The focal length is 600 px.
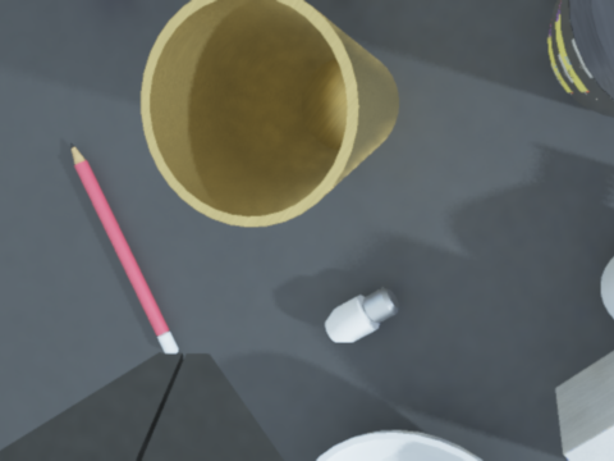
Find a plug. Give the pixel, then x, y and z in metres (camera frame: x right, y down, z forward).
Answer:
(361,315), at (0.025, 0.039, 0.276)

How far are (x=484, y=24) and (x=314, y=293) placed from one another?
0.474ft

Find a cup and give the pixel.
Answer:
(261, 108)

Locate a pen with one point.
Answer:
(123, 252)

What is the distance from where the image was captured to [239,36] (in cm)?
20.0

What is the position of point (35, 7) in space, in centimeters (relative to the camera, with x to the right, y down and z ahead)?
(-14.6, -12.0, 32.0)

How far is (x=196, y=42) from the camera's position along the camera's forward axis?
18.6 cm

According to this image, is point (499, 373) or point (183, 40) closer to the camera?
point (183, 40)

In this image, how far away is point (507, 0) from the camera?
24.6 cm

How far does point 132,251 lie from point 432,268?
164 mm

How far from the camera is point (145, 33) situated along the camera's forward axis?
0.30 m

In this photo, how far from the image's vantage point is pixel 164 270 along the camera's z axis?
12.88 inches

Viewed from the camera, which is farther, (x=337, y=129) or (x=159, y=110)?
(x=337, y=129)

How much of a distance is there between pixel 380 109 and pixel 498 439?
173 mm

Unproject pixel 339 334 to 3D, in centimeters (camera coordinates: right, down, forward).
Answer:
(1.5, 4.9, 28.2)

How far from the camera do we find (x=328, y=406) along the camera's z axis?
311mm

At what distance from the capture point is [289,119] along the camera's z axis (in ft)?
0.87

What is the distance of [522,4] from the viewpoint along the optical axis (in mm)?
244

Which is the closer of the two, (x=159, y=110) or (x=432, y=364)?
(x=159, y=110)
